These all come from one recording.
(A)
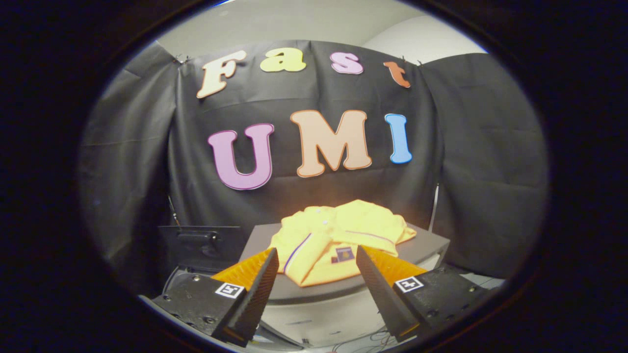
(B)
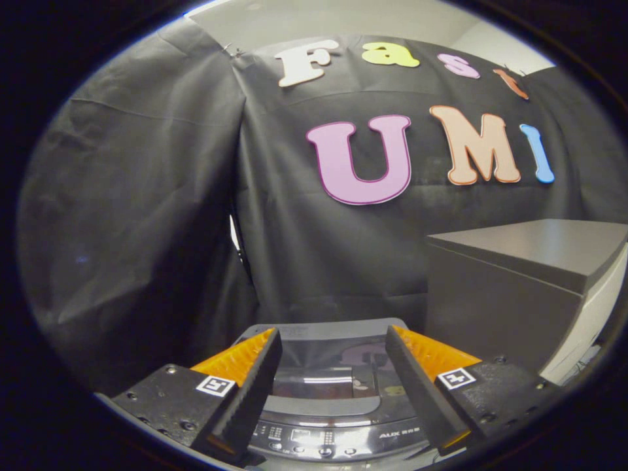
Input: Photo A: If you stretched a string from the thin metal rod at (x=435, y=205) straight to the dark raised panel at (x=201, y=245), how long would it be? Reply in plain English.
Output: I get 54.8 in.
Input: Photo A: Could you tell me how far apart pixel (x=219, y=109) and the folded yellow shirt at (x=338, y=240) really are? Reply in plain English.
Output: Just about 29.2 in.
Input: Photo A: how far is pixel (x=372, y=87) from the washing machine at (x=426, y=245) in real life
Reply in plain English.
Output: Straight line: 34.0 in.
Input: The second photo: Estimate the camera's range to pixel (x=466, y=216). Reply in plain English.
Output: That's 16.6 in.
